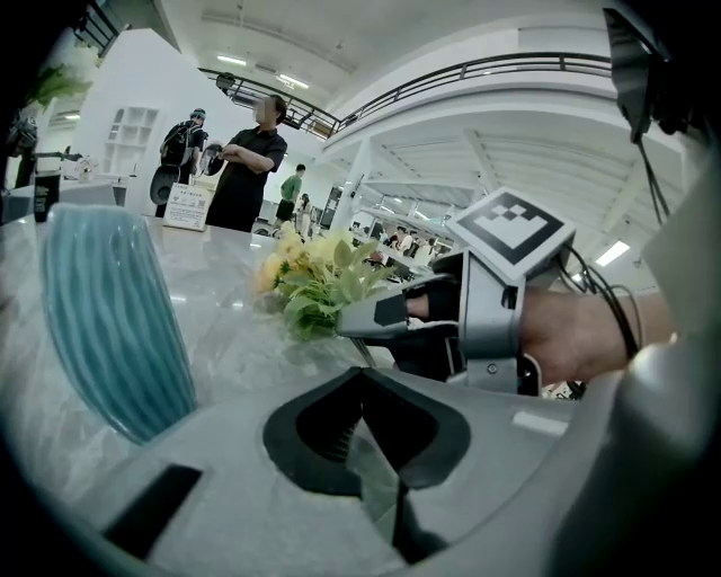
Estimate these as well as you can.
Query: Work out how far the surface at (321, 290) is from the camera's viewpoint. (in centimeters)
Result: 18.7 centimeters
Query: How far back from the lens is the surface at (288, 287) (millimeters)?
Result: 203 millimeters
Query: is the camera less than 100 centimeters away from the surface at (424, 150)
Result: No
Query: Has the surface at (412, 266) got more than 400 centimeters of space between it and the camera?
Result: No
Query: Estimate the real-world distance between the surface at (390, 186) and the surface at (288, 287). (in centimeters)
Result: 244.6 centimeters
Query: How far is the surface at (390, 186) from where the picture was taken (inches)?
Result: 85.4 inches
